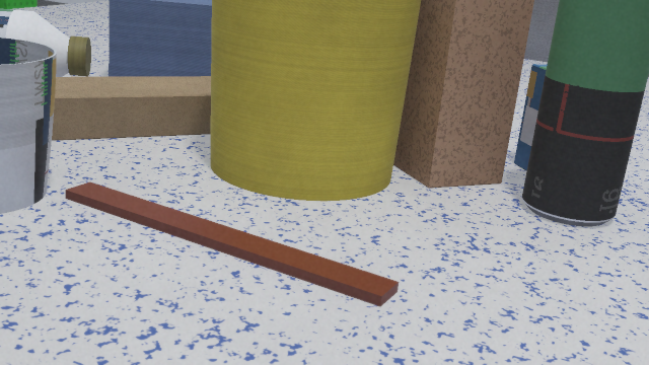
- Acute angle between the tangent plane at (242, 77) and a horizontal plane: 88°
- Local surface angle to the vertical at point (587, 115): 0°
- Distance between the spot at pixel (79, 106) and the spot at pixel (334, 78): 18.1 cm
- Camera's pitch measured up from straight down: 71°
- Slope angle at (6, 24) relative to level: 41°
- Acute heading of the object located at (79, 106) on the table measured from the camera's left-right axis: 27°
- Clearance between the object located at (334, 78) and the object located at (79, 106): 2.5 cm
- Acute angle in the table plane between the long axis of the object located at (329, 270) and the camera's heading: 62°
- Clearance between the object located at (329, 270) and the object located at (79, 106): 9.4 cm
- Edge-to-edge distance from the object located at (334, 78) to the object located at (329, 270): 5.9 cm
